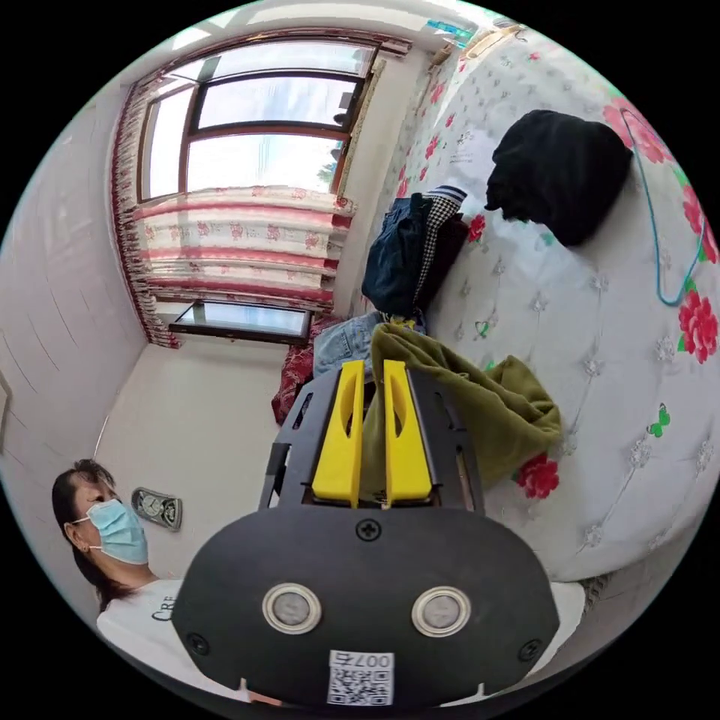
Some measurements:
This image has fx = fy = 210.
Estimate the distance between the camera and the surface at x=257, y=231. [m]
1.35m

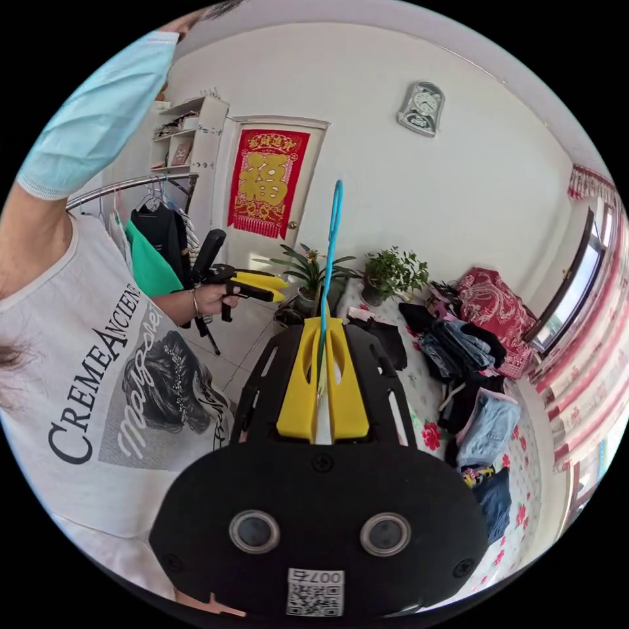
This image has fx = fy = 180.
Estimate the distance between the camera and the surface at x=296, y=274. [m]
1.48m

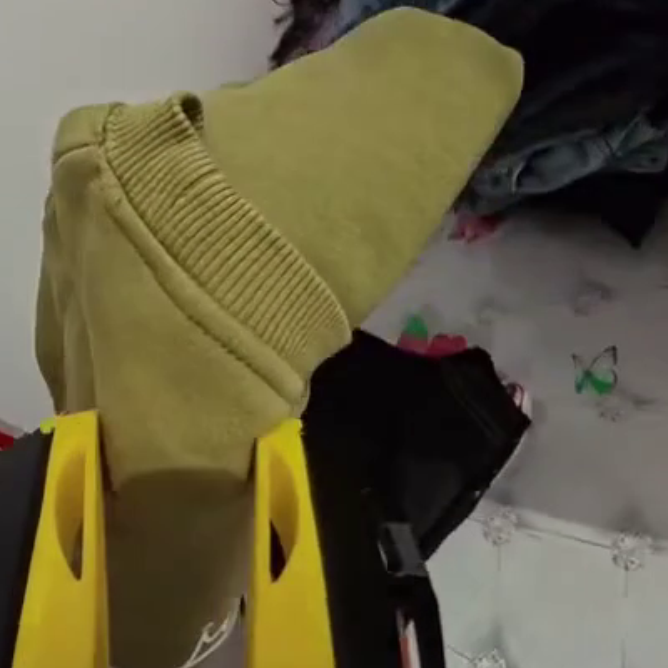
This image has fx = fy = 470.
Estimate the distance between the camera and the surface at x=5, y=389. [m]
1.06m

